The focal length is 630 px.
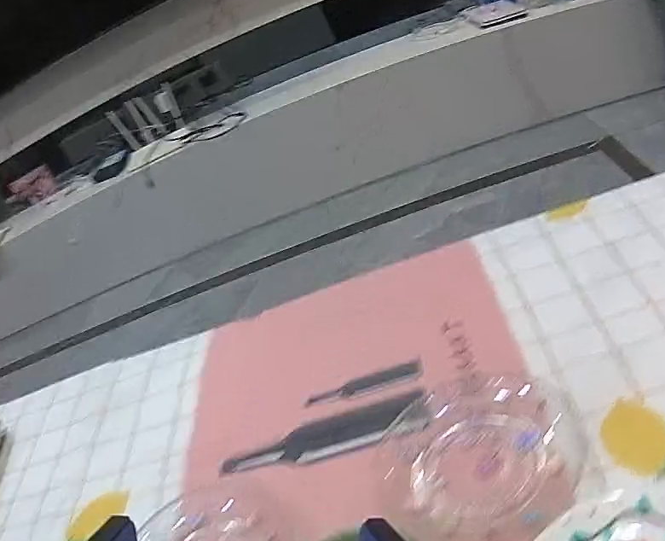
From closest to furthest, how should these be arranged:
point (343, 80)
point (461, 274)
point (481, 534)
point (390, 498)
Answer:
point (481, 534) < point (390, 498) < point (461, 274) < point (343, 80)

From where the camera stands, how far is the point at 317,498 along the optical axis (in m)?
0.428

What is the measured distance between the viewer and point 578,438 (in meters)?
0.387

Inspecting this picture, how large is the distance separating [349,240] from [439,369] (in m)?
1.065

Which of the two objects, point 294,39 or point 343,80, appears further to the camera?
point 294,39

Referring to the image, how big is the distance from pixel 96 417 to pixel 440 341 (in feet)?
1.170

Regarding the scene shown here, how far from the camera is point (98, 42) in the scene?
67.80 inches

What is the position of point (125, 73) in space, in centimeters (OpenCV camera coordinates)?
(-59.1, -60.3, 178.2)

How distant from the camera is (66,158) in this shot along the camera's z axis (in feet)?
6.252

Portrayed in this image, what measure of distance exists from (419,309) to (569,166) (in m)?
1.059

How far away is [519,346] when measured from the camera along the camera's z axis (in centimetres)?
48.4

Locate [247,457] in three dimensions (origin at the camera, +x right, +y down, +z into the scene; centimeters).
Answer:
(-6.6, 14.7, 48.9)

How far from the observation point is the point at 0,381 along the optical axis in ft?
5.594

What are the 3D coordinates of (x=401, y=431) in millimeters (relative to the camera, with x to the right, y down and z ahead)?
(51, 114, 451)

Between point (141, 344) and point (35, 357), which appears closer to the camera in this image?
point (141, 344)

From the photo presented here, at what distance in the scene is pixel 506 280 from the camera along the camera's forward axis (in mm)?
554

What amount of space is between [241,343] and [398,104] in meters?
1.162

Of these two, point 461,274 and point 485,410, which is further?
point 461,274

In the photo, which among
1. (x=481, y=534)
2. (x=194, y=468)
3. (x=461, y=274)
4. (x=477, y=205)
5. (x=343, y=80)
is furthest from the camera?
(x=343, y=80)

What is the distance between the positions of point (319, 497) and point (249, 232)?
55.61 inches

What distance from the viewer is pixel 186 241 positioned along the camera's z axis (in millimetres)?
1797

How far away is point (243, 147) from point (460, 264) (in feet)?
3.852

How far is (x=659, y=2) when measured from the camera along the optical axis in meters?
1.407
